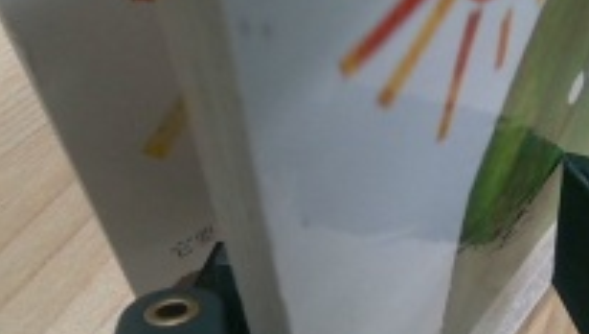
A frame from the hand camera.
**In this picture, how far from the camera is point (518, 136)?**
7.7 cm

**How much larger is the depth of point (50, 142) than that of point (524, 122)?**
9.1 cm

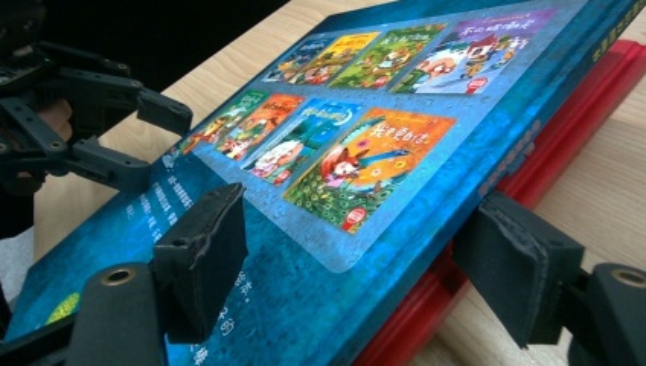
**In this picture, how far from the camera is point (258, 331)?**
8.2 cm

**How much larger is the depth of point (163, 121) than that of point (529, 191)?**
14.9 cm

